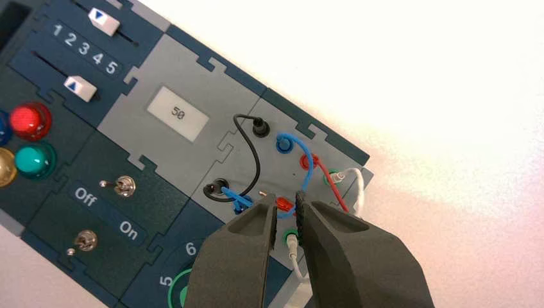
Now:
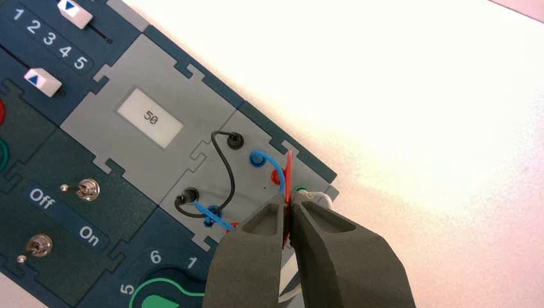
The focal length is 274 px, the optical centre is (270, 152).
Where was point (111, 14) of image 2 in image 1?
[135, 19]
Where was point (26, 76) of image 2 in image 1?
[66, 84]
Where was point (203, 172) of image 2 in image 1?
[231, 162]
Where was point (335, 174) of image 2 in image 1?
[367, 156]
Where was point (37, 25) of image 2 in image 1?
[73, 37]
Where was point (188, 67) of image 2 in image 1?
[210, 60]
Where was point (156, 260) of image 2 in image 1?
[192, 252]
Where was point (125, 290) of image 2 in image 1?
[164, 282]
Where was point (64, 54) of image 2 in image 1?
[97, 61]
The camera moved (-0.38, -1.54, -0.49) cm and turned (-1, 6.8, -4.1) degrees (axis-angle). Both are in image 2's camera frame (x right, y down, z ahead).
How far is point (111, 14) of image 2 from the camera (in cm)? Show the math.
Match in image 1: (135, 19)
Lens distortion: small
With the camera's turn undone = (135, 19) rotated by (1, -6.8, 4.1) degrees = (102, -8)
Disparity in y = -8 - 14 = -22 px
Pixels from centre = -8 - 152 = -160 px
Depth = (focal length * move down - pixels from centre * move ahead) / disparity = (274 * (-1.54) - (-160) * (-0.49)) / (-22) = (-421.96 - 78.4) / (-22) = -500.36 / (-22) = 22.7 cm
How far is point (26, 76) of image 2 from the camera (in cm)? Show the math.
Match in image 1: (66, 84)
Lens distortion: small
With the camera's turn undone = (66, 84) rotated by (1, -6.8, 4.1) degrees = (15, 54)
Disparity in y = 54 - 76 = -22 px
Pixels from centre = 54 - 152 = -98 px
Depth = (focal length * move down - pixels from centre * move ahead) / disparity = (274 * (-1.54) - (-98) * (-0.49)) / (-22) = (-421.96 - 48.02) / (-22) = -469.98 / (-22) = 21.4 cm
